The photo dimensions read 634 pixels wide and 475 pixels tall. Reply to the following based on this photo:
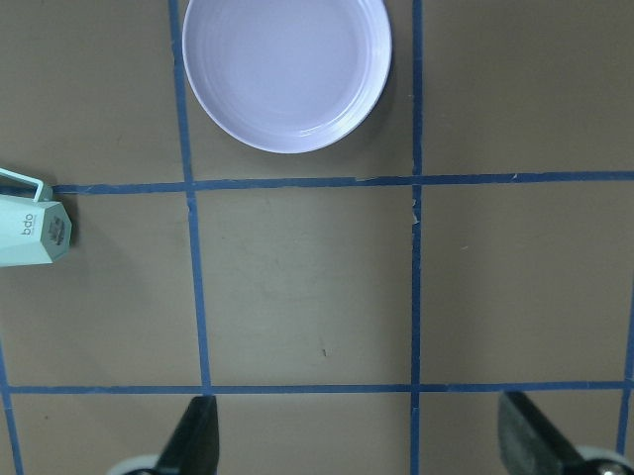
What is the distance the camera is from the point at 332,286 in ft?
1.67

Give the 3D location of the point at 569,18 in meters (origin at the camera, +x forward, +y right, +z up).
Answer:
(0.451, 0.246, 0.218)

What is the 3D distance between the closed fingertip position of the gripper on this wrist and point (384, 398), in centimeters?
39.9

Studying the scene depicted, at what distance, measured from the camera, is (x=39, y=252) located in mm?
452

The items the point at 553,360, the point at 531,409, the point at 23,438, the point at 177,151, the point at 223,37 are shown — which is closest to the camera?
the point at 531,409

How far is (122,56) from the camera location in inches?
18.50

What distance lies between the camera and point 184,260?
509 mm

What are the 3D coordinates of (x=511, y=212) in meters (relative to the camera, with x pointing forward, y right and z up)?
(0.489, 0.204, 0.029)

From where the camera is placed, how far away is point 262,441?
0.55 meters

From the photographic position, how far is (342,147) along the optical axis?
0.48 metres

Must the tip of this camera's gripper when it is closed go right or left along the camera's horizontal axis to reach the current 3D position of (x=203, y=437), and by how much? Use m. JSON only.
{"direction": "left", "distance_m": 0.045}

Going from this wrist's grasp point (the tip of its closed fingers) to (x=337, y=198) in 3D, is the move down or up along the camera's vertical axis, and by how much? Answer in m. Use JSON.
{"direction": "up", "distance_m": 0.101}

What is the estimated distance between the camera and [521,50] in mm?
458

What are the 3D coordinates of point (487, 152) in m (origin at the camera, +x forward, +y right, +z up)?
(0.478, 0.175, 0.090)

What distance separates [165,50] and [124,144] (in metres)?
0.11

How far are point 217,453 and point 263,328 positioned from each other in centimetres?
37.7

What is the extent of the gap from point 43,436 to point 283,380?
1.000 ft

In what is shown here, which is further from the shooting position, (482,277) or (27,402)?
(27,402)

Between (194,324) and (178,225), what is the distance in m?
0.12

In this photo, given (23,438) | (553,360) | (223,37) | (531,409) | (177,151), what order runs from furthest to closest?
(23,438) → (553,360) → (177,151) → (223,37) → (531,409)

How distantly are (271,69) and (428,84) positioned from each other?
0.16 meters

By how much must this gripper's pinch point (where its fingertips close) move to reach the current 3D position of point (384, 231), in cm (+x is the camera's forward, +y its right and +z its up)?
(33.6, 5.8, 6.6)

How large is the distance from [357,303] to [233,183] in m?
0.19

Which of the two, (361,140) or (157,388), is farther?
(157,388)

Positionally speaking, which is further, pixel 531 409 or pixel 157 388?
pixel 157 388

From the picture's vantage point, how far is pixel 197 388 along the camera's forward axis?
0.54 m

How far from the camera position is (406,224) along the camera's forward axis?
49.4cm
